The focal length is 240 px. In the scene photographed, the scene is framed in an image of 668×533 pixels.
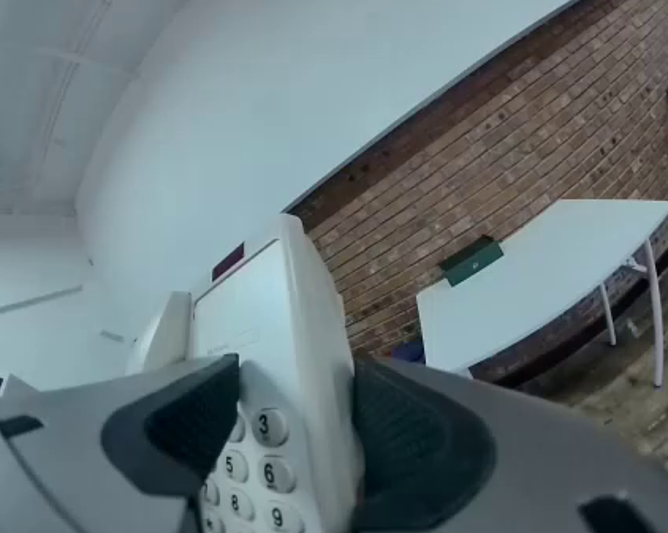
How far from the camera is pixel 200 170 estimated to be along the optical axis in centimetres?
113.5

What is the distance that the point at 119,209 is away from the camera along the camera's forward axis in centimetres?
141.1

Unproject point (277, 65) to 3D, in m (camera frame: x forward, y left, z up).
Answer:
(0.900, 0.238, 0.967)

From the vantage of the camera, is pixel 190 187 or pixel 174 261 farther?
pixel 174 261

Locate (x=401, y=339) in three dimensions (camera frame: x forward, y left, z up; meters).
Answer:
(1.240, -0.353, -0.378)

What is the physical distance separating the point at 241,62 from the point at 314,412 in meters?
1.47

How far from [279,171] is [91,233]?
7.305ft

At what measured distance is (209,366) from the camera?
0.08 m

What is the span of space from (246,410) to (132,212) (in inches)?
78.29

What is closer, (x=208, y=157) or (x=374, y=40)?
(x=374, y=40)

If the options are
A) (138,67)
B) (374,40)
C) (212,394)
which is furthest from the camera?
(138,67)

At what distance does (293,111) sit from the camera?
3.104 ft

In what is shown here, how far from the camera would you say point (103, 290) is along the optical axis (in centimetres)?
174.0

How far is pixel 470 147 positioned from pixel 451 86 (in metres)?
0.30

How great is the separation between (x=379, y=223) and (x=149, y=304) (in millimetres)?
1769

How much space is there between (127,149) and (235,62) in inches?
43.81

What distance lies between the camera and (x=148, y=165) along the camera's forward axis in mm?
1231

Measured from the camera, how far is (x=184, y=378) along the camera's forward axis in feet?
0.21

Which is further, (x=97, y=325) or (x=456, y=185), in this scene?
(x=97, y=325)

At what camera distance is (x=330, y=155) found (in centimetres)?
96.9

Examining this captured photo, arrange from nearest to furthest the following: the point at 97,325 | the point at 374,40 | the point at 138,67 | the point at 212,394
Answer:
the point at 212,394 → the point at 374,40 → the point at 138,67 → the point at 97,325

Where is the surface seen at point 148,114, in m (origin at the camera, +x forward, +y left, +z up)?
(1.140, 1.252, 1.041)

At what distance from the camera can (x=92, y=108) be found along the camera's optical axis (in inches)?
42.71
